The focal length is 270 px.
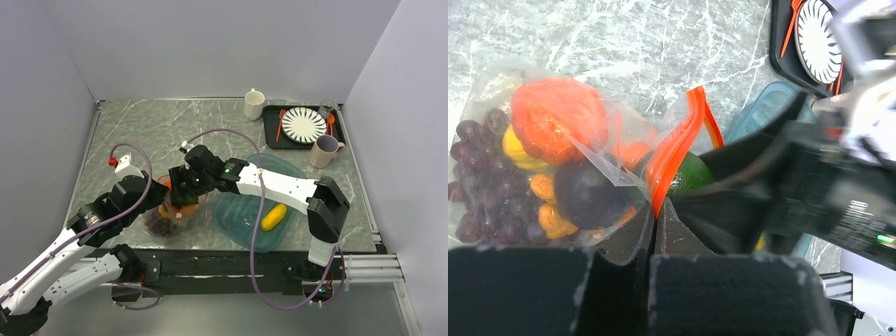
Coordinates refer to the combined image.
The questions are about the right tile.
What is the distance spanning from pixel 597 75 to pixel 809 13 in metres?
0.561

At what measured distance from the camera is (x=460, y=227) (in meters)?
0.229

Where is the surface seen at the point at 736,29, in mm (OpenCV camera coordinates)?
(122, -264, 510)

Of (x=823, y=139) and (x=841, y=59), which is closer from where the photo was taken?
(x=823, y=139)

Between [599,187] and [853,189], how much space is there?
0.573 feet

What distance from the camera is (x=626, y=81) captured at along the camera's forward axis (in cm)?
38.1

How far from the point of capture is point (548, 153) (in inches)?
8.47

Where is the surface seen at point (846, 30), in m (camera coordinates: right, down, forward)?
(0.084, -0.066, 0.129)

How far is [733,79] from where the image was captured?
1.641 ft

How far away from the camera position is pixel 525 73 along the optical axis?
308 mm

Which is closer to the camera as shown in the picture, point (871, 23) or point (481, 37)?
point (871, 23)

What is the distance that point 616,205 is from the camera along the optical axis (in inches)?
9.01

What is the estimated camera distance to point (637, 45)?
393 mm

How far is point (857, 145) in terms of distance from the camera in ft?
0.466

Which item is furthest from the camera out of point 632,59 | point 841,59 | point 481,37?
point 841,59

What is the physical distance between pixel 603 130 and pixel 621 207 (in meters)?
0.068

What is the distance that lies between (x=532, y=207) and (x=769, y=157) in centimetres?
18.8
